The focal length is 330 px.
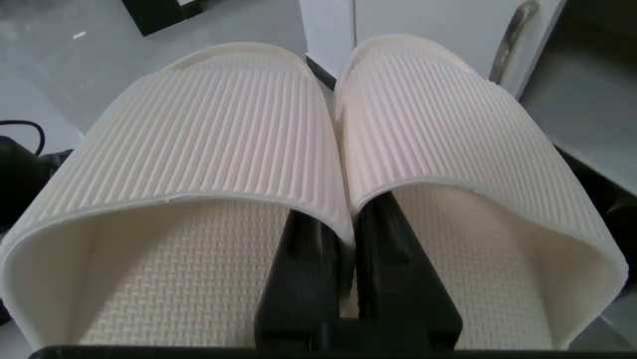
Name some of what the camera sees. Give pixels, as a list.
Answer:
- cream slippers (229, 130)

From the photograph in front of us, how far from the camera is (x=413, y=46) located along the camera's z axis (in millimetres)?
141

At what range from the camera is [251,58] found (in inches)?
5.62

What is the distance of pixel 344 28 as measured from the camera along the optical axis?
946 millimetres

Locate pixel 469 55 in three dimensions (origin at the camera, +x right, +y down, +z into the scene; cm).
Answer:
(13.5, -10.7, 28.5)

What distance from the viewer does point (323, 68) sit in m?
1.211

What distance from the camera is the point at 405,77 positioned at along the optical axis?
117mm

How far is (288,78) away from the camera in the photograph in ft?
0.397

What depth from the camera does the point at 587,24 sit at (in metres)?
0.364

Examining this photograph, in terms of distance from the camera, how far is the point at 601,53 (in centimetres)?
35.5
